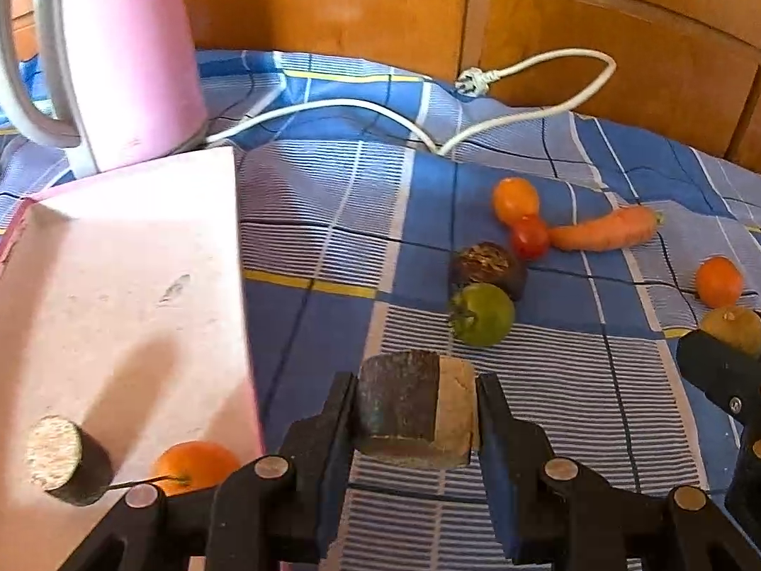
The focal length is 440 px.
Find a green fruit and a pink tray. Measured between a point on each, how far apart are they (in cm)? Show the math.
Green fruit: pixel (482, 312), depth ~ 20.6 cm
Pink tray: pixel (104, 315), depth ~ 20.2 cm
Gap across the image ~ 20.9 cm
Depth gap = 20.6 - 20.2 = 0.4 cm
Total distance = sqrt(gap across the image**2 + depth gap**2) = sqrt(20.9**2 + 0.4**2) = 20.9 cm
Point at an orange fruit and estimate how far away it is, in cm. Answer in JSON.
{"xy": [198, 465], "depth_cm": 12.5}
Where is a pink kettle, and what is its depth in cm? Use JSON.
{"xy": [112, 24], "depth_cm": 21.9}
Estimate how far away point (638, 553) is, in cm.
6.2
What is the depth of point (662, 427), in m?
0.189
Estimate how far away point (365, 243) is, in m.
0.266
